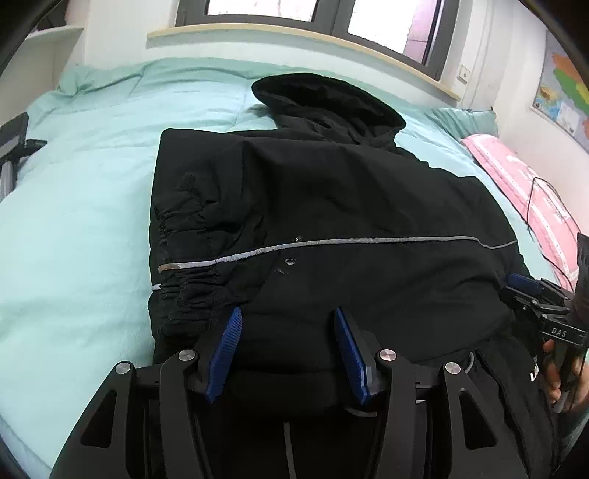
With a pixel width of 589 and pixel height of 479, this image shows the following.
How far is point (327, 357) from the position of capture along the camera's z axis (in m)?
0.102

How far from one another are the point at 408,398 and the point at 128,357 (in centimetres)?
13.1

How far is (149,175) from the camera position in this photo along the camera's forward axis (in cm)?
18.0

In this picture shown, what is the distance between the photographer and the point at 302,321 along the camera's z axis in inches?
4.46

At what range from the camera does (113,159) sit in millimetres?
189

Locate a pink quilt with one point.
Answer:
(515, 184)

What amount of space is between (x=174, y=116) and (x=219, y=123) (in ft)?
0.289

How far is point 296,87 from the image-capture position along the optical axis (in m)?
0.319

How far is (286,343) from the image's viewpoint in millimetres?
105

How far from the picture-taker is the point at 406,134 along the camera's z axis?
51.2 centimetres

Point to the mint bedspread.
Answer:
(81,206)

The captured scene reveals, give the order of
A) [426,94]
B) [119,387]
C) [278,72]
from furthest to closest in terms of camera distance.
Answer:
[426,94], [278,72], [119,387]

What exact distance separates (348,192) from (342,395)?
12.7 centimetres

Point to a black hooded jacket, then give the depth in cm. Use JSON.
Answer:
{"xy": [331, 206], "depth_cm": 15.2}

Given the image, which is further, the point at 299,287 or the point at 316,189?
the point at 316,189

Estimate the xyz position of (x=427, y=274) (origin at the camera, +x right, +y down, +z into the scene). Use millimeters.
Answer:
(97, 16, 140)

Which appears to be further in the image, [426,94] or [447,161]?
[426,94]

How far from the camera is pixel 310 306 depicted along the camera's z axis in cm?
11.8

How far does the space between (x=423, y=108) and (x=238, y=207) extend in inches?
40.09

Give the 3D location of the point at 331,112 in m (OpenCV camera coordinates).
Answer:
(0.074, -0.248, 0.350)
